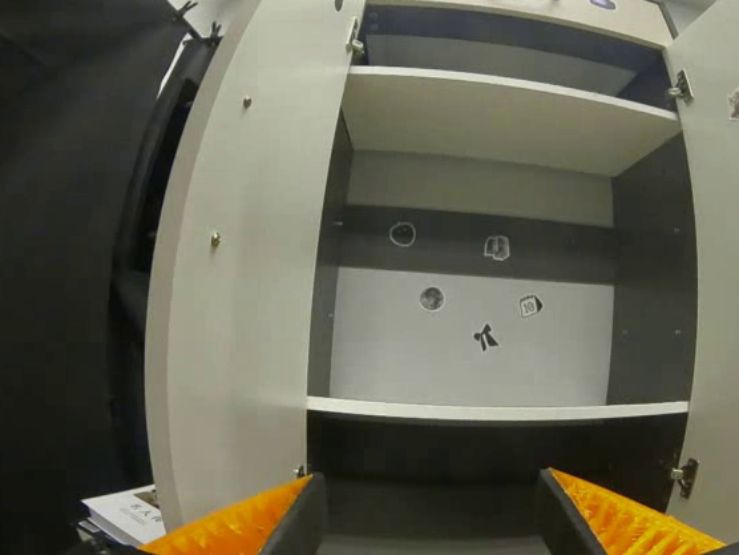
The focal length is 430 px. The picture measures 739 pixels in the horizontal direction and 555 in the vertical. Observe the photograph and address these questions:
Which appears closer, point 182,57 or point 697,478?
point 697,478

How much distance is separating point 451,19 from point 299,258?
0.489 metres

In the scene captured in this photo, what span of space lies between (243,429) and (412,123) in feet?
1.683

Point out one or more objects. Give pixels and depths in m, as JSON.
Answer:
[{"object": "open shoe cabinet", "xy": [503, 116], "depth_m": 0.527}]

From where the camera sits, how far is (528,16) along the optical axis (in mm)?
496

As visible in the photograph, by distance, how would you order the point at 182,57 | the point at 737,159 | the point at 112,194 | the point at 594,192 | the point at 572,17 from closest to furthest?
1. the point at 737,159
2. the point at 572,17
3. the point at 594,192
4. the point at 112,194
5. the point at 182,57

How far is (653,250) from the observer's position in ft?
1.553

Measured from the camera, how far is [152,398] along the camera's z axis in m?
0.177

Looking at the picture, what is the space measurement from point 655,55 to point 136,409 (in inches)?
49.38

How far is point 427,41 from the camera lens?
0.601 m

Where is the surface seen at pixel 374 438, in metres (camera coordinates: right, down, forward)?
(0.000, 0.276, 0.605)

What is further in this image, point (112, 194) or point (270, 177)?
point (112, 194)

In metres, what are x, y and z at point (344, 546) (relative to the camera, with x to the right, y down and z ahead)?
(-0.042, 0.322, 0.372)

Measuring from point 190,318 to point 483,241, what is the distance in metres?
0.512

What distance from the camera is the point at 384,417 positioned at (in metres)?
0.398

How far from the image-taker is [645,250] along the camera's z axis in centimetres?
49.7

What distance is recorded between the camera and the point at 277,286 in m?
0.341

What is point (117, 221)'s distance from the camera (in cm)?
83.6
